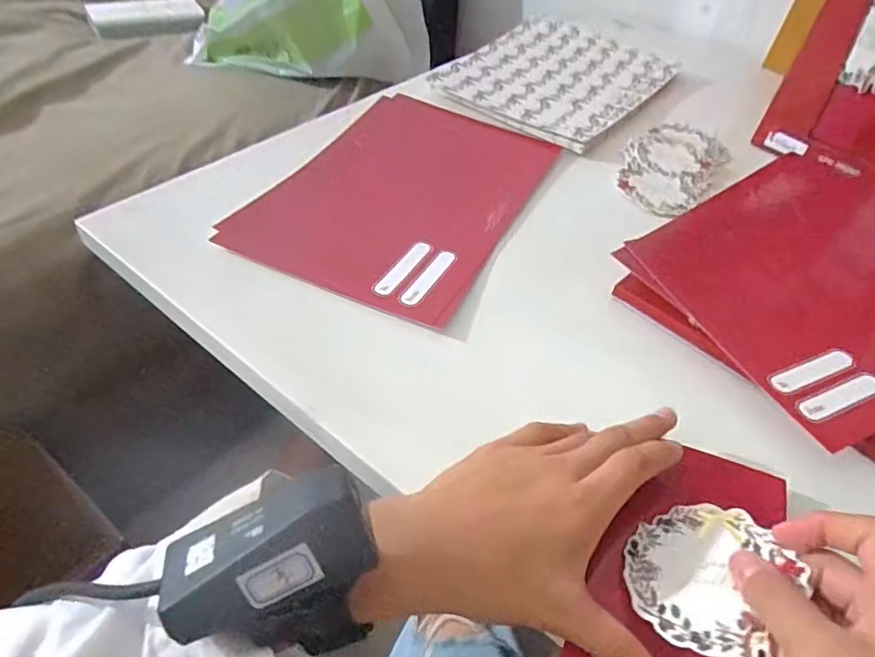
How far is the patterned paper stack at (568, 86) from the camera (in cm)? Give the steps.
Endpoints: (428, 80), (678, 70)
Actual size ≈ 26.5 cm
Size in pixels = sqrt((678 - 428)^2 + (80 - 70)^2) = 250 px
Focal length ≈ 570 px
Distance from the camera = focal length * actual size / size in pixels = 570 * 26.5 / 250 = 60.4 cm
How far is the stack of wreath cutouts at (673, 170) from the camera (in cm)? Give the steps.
Endpoints: (694, 128), (642, 209)
Actual size ≈ 8.7 cm
Size in pixels = sqrt((694 - 642)^2 + (209 - 128)^2) = 96 px
Distance from the camera = focal length * actual size / size in pixels = 570 * 8.7 / 96 = 51.7 cm
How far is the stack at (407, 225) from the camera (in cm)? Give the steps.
Endpoints: (220, 220), (456, 312)
Actual size ≈ 20.0 cm
Size in pixels = sqrt((456 - 220)^2 + (312 - 220)^2) = 253 px
Distance from the camera = focal length * actual size / size in pixels = 570 * 20.0 / 253 = 45.1 cm
